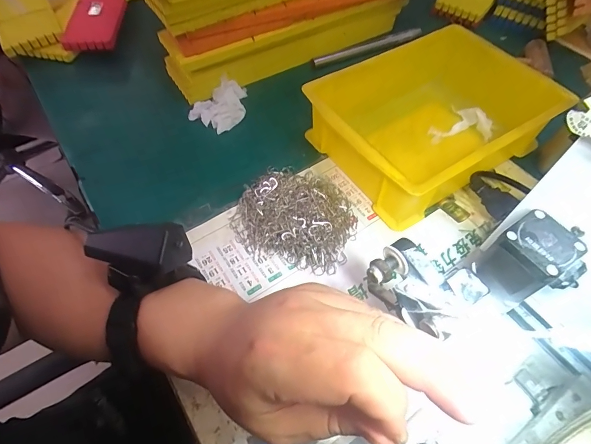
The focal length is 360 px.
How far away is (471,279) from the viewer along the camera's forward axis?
20.7 centimetres

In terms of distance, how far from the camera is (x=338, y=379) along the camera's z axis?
0.143 m

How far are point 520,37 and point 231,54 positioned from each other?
44.9 cm

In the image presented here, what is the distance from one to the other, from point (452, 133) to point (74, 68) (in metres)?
0.535

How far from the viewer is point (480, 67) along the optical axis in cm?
45.9

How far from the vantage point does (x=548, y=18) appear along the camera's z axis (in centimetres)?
51.0

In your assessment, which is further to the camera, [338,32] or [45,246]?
[338,32]

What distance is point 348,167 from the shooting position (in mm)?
426

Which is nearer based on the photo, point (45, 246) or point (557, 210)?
point (557, 210)

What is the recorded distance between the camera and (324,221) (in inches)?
13.99

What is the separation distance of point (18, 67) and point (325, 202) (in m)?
0.878

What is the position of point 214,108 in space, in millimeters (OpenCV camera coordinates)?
(-102, -142, 447)

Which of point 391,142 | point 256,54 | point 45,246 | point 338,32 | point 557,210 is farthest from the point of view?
point 338,32

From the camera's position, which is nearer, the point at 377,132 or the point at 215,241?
the point at 215,241

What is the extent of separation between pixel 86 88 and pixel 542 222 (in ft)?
1.870

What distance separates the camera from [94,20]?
55.6cm

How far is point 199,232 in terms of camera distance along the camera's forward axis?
14.47 inches

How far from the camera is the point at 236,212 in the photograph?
0.376 meters

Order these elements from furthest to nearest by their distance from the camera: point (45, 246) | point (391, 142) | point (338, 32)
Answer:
point (338, 32)
point (391, 142)
point (45, 246)

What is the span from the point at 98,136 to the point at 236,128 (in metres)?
0.236

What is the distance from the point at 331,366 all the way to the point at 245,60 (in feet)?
1.393

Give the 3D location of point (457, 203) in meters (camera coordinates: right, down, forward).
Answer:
(0.177, -0.020, 0.389)

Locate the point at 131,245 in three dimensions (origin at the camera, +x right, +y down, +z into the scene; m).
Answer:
(-0.111, 0.016, 0.241)
